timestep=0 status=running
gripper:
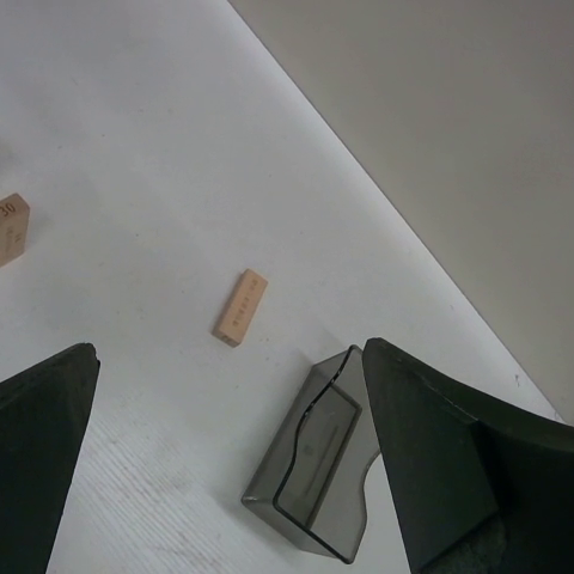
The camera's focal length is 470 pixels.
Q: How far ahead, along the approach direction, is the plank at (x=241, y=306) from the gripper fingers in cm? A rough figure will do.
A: About 19 centimetres.
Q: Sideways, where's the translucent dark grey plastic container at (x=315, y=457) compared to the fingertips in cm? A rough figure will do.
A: 7 centimetres to the right.
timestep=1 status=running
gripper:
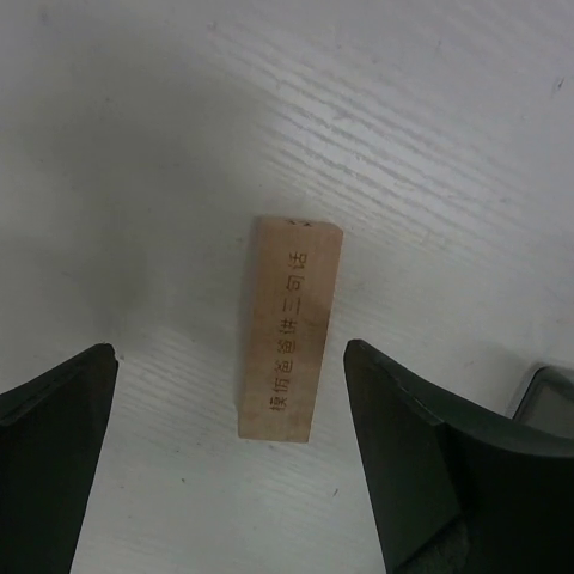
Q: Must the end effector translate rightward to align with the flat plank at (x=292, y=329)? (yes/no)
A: Yes.
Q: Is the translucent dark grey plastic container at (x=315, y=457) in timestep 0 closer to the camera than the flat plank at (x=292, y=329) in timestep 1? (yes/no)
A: No.
